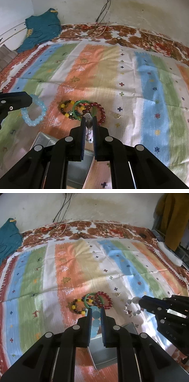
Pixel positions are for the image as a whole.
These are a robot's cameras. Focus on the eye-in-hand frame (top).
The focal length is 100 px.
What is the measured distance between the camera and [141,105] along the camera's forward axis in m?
0.312

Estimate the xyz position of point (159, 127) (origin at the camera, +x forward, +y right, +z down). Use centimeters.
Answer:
(26.3, 21.5, 10.7)

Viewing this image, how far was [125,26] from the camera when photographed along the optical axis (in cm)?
72.7

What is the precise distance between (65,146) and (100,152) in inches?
1.08

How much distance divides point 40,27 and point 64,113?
0.955m

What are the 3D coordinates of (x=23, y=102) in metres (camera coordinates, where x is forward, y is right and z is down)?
(0.112, -0.098, 0.010)

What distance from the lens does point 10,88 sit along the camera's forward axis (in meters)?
0.377

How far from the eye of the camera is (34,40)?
0.673 meters

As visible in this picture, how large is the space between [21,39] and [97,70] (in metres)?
0.986

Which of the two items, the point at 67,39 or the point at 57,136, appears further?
the point at 67,39

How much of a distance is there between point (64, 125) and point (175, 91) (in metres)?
0.498

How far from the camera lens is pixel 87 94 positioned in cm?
35.1

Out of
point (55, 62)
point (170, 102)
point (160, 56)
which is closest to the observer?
point (170, 102)

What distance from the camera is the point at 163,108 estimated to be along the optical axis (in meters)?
0.305

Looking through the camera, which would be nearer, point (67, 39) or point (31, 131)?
point (31, 131)

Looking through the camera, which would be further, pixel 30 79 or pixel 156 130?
pixel 30 79

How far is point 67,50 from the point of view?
1.855 feet

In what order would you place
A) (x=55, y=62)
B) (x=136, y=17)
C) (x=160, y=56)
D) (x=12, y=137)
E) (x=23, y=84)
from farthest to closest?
(x=136, y=17)
(x=160, y=56)
(x=55, y=62)
(x=23, y=84)
(x=12, y=137)

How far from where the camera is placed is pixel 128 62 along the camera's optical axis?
474mm

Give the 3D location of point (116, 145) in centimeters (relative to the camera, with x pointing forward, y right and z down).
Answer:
(7.1, 1.8, 4.1)

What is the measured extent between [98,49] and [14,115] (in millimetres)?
560

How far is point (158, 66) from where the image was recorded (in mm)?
475

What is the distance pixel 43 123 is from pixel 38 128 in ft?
0.084
